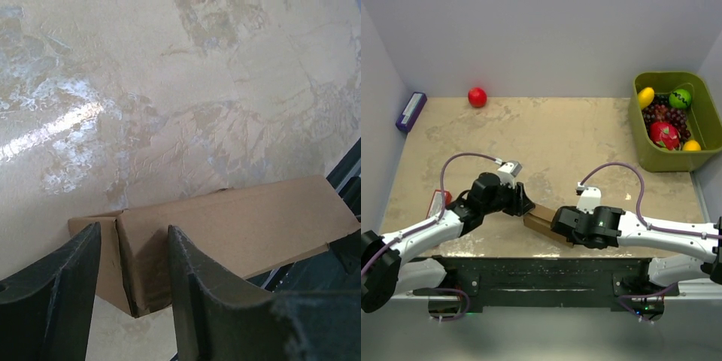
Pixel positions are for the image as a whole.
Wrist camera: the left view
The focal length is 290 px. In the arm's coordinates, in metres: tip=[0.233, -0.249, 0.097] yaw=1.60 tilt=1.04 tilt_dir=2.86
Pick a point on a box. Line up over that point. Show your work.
Box: pixel (242, 218)
Spot straight below the gripper: (133, 231)
Offset right in the image: about 0.071 m
Offset up in the image: about 0.007 m
Image right, in the arm's axes = (cos(yaw), sin(yaw)) = (cos(1.60), sin(1.60)) = (-0.029, 1.000)
Image up, in the arm's axes = (-sin(yaw), cos(yaw)) = (-1.000, -0.029)
Move = offset right * image right + offset up * image up = 0.071 * (-0.029, 1.000) + 0.007 * (-1.000, -0.029) = (-0.009, 0.071) m
New position = tip + move = (0.233, -0.249) + (-0.009, 0.071) = (0.224, -0.178) m
Distance to move = sqrt((-0.009)^2 + 0.071^2) = 0.072 m
Lined up already (within 0.02 m)? 0.072 >= 0.02, so no
